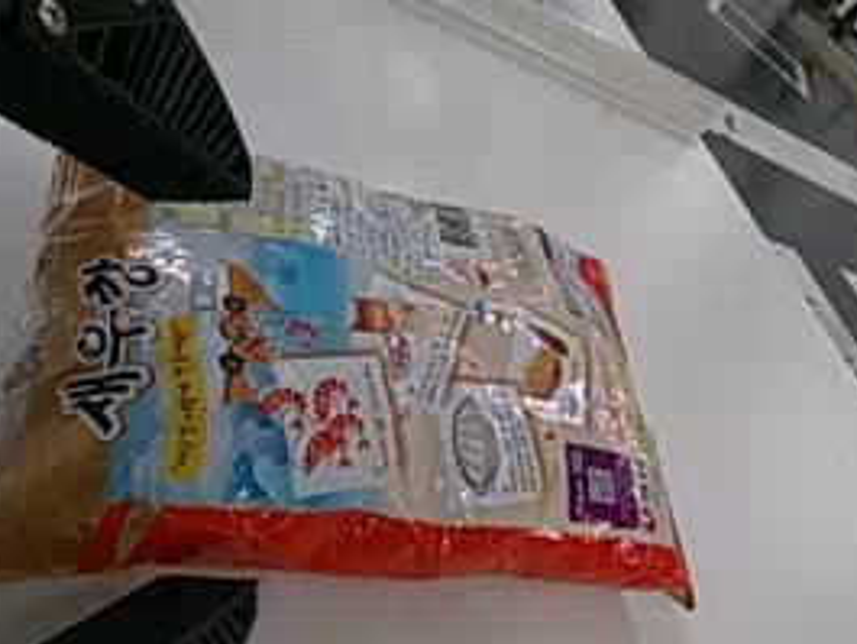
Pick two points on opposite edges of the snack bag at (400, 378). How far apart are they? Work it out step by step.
Real size ≈ 18.6 cm
Edge pixels: (14, 367), (628, 386)
Apparent size = √((628 - 14)² + (386 - 367)²) = 614 px
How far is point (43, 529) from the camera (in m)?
0.154
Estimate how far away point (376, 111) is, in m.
0.392
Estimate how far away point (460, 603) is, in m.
0.227
